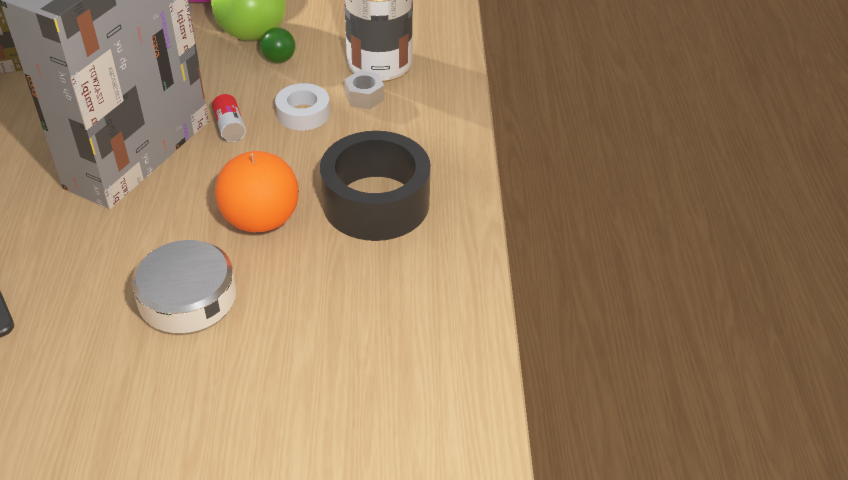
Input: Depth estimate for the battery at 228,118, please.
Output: approx. 38.7 in
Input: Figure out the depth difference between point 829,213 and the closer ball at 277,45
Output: approx. 33.1 in
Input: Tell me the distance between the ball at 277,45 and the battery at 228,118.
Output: approx. 5.1 in
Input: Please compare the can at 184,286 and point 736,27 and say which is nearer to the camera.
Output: the can at 184,286
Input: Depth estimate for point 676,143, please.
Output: approx. 80.7 in
